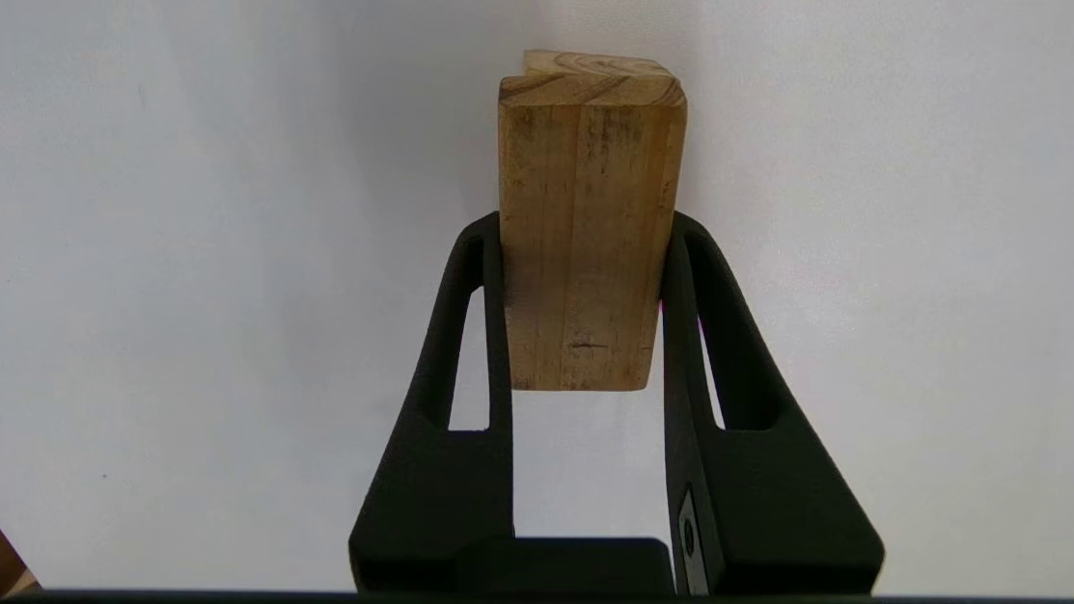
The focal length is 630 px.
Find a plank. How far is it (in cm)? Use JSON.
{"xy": [594, 105], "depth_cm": 11.4}
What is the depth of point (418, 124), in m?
0.174
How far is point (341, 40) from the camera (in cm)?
16.4
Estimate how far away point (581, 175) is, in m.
0.122
